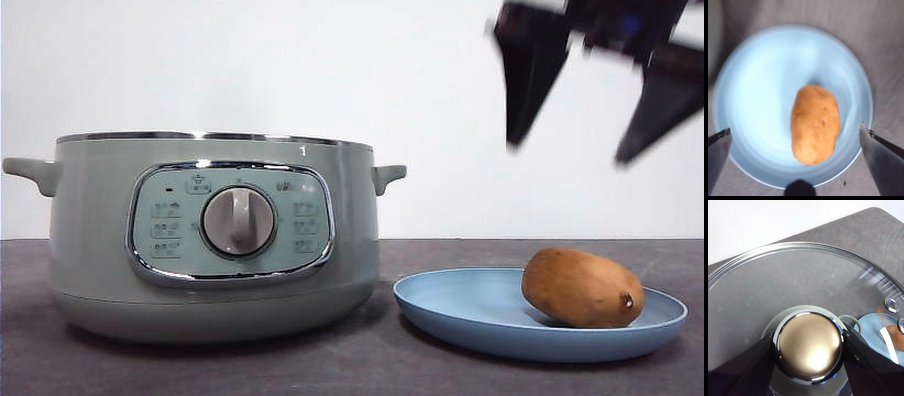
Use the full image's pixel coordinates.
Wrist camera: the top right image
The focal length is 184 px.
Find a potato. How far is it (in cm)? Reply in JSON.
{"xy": [815, 124], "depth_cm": 19.9}
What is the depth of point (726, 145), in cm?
11.9
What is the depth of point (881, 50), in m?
0.249
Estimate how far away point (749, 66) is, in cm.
25.3
